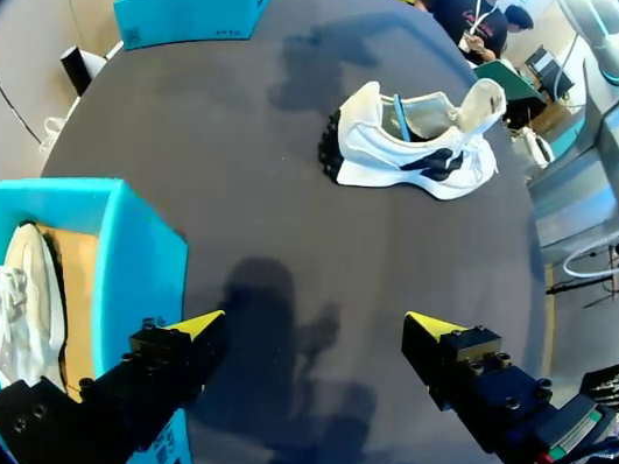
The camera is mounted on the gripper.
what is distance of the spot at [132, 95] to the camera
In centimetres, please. 28.8 cm
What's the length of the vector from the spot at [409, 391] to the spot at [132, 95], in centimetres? 60.0 cm
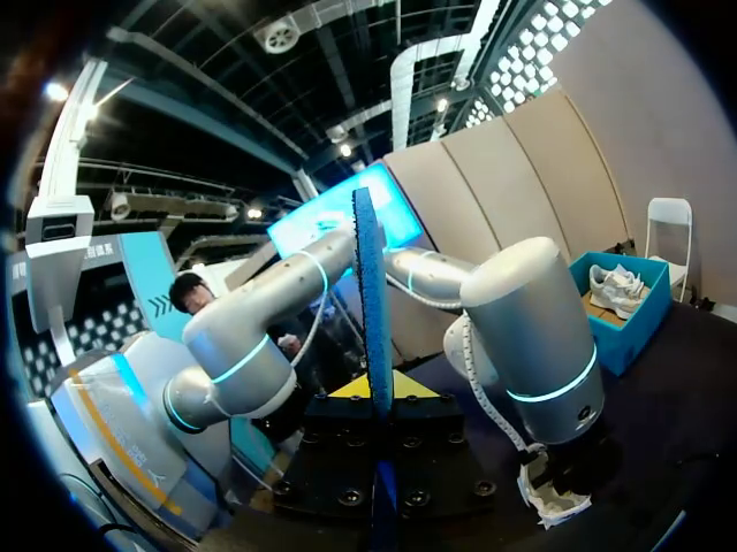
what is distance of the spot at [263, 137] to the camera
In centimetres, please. 376.0 cm
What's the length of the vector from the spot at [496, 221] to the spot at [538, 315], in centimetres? 224.9 cm
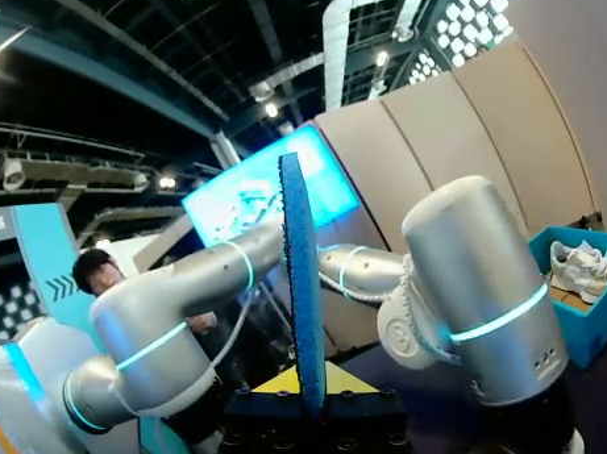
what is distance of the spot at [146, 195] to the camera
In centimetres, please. 547.3 cm
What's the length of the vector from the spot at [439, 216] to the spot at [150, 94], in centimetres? 473.9 cm
